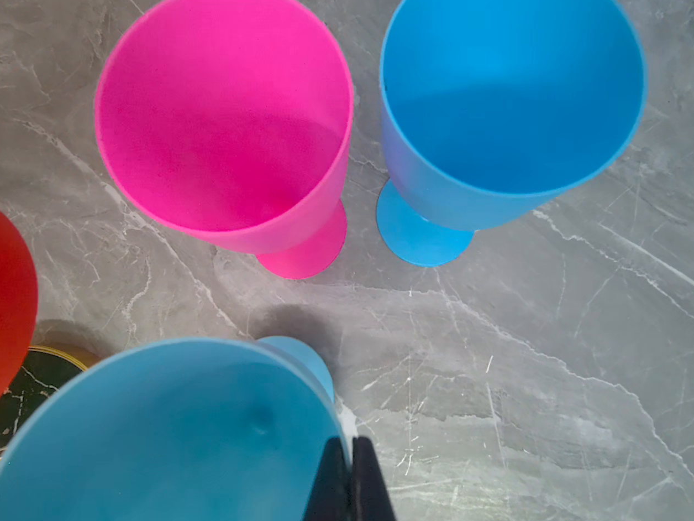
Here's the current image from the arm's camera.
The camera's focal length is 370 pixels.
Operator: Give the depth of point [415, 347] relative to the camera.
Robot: Around 26.7 centimeters.
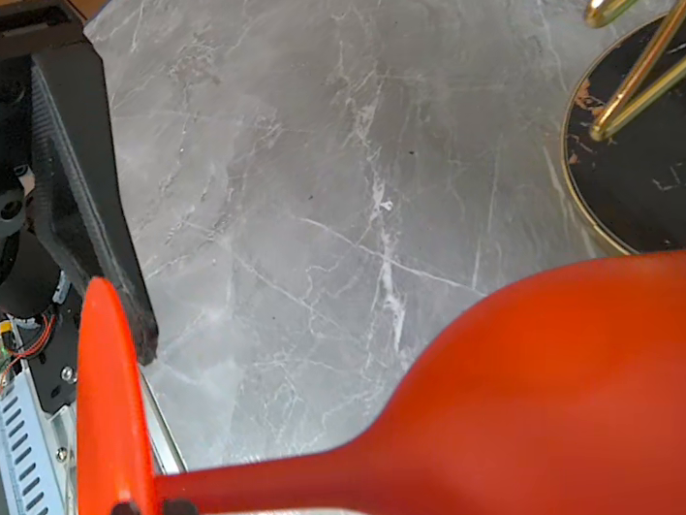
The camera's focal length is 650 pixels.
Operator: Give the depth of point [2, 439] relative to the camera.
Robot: Around 47.5 centimeters.
